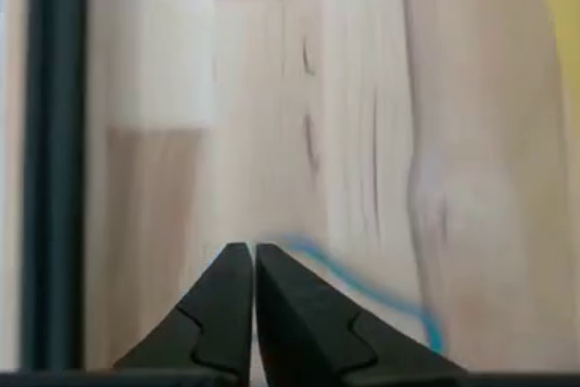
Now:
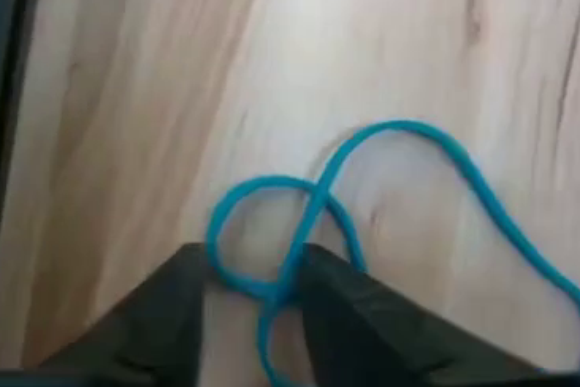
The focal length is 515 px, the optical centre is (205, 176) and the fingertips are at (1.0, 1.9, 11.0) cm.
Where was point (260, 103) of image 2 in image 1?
[207, 221]
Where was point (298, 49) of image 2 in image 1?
[222, 193]
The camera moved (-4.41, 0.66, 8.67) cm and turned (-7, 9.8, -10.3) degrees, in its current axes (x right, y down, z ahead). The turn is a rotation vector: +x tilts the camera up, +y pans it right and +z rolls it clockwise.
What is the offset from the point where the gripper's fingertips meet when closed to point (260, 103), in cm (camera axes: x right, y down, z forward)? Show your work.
In image 1: (207, 221)
Lens distortion: small
Without the rotation = (207, 221) rotated by (7, -9.8, 10.3) degrees = (116, 150)
Parallax in x = 116 - 260 = -144 px
Pixels from centre = 116 - 205 = -89 px
Depth = (focal length * move right - pixels from centre * move ahead) / parallax = (515 * (-4.41) - (-89) * 8.67) / (-144) = (-2271.15 - (-771.63)) / (-144) = -1499.52 / (-144) = 10.4 cm
Right of the camera = (x - centre x) * depth / focal length = (260 - 205) * 10.4 / 515 = 1.1 cm
Down from the camera = (y - centre y) * depth / focal length = (103 - 176) * 10.4 / 515 = -1.5 cm
Offset = (right, down, depth) - fingertips = (1.1, -1.5, 10.4) - (1.0, 1.9, 11.0) = (0.1, -3.4, -0.6) cm
Would closing now pinch that exact spot? no
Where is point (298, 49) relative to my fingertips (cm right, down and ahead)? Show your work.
In image 1: (222, 193)
Lens distortion: small
Without the rotation = (222, 193) rotated by (7, -9.8, 10.3) degrees = (136, 125)
Parallax in x = 136 - 298 = -162 px
Pixels from centre = 136 - 205 = -69 px
Depth = (focal length * move right - pixels from centre * move ahead) / parallax = (515 * (-4.41) - (-69) * 8.67) / (-162) = (-2271.15 - (-598.23)) / (-162) = -1672.92 / (-162) = 10.3 cm
Right of the camera = (x - centre x) * depth / focal length = (298 - 205) * 10.3 / 515 = 1.9 cm
Down from the camera = (y - centre y) * depth / focal length = (49 - 176) * 10.3 / 515 = -2.5 cm
Offset = (right, down, depth) - fingertips = (1.9, -2.5, 10.3) - (1.0, 1.9, 11.0) = (0.9, -4.4, -0.7) cm
Would closing now pinch that exact spot? no
